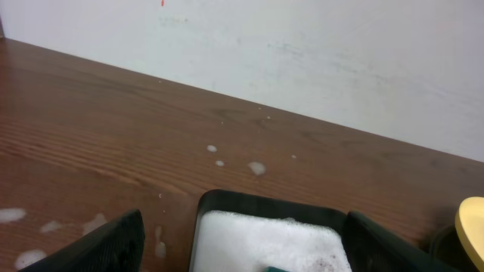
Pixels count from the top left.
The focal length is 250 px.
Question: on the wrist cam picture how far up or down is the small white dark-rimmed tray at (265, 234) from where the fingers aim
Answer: down by 14.8 cm

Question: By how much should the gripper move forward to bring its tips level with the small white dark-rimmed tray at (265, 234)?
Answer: approx. 12.8 cm

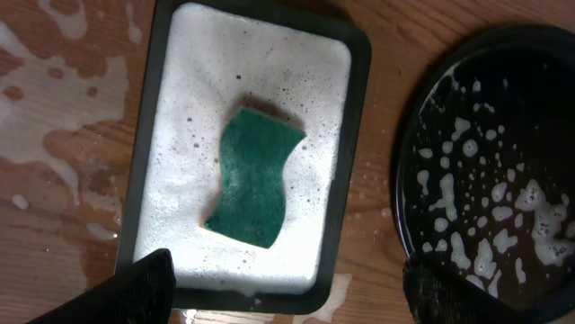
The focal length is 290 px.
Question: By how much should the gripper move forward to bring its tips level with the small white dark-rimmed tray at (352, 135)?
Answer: approx. 20.7 cm

